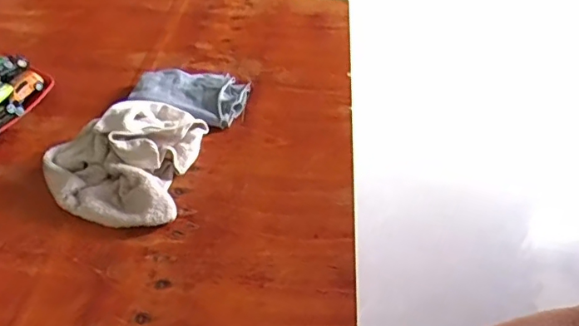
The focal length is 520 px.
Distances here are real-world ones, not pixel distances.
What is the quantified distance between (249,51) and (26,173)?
14.40 inches

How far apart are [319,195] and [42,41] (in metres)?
0.50

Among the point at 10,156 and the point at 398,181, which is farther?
the point at 398,181

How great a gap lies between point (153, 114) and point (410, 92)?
59.2 cm

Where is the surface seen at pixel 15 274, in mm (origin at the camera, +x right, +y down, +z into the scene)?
(-252, 102, 475)

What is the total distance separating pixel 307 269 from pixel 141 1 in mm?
588

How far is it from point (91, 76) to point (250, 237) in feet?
1.15

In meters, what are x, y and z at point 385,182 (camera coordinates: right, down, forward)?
(0.218, 0.044, 1.174)

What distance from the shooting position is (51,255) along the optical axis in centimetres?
49.1

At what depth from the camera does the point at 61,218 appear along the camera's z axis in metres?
0.52

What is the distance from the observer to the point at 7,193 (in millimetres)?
545

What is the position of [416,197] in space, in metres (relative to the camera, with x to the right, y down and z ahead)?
(0.295, 0.081, 1.206)

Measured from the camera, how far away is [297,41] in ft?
2.66

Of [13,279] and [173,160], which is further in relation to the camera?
[173,160]

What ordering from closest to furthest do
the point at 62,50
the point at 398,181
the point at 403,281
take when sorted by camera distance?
1. the point at 62,50
2. the point at 398,181
3. the point at 403,281

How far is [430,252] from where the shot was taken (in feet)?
4.28

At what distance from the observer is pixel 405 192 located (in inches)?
46.83

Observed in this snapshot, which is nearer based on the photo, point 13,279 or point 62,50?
point 13,279

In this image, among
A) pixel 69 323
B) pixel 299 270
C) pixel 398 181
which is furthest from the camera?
pixel 398 181

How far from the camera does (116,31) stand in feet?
2.67

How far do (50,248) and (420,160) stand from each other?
818 millimetres

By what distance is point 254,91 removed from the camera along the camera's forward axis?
2.298 ft

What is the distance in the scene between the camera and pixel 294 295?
1.559ft
